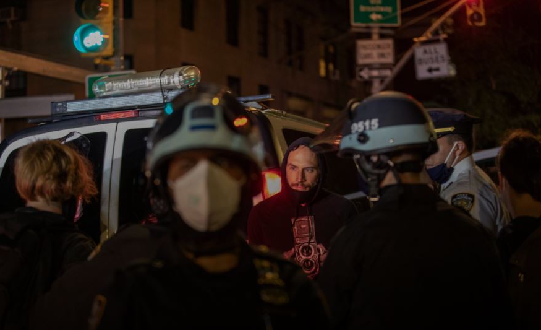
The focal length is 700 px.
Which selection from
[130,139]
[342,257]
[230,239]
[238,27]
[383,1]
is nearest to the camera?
[230,239]

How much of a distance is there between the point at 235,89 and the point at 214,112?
78.5ft

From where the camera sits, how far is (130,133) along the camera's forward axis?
508 centimetres

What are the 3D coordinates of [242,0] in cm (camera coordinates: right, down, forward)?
(-106, -610, 2613)

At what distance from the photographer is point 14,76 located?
23.2 metres

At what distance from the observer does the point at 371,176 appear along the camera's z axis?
3174 mm

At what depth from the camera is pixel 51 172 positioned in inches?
150

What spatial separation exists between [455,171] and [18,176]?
2.96 m

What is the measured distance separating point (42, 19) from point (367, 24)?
35.4 feet

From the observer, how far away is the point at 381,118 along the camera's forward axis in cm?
317

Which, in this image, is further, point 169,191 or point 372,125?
point 372,125

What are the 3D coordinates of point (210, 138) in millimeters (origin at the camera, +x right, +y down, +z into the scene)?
(-187, -81, 2199)

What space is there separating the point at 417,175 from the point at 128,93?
10.3ft

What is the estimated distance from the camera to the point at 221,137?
222 centimetres

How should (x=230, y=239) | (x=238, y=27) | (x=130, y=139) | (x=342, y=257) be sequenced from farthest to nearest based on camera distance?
1. (x=238, y=27)
2. (x=130, y=139)
3. (x=342, y=257)
4. (x=230, y=239)

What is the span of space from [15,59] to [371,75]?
44.1 feet

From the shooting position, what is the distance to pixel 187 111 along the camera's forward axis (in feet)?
7.44

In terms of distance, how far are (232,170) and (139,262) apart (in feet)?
1.37

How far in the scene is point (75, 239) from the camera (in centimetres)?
373

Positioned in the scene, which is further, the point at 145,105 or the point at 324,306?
the point at 145,105

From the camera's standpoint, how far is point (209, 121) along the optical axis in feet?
7.30

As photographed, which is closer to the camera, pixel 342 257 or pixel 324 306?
pixel 324 306

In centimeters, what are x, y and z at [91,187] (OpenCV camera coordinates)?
(-109, 14, 430)
